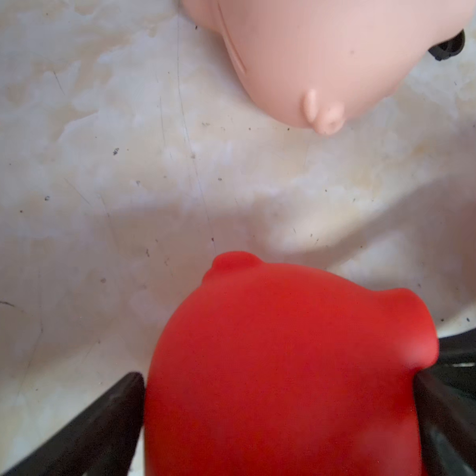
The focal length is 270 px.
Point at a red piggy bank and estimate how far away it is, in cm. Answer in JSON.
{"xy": [290, 354], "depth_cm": 7.5}
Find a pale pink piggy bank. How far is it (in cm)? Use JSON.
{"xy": [323, 56], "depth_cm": 10.4}
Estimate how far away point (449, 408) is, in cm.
7.5
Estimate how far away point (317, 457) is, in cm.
6.7
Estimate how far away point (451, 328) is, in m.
0.199
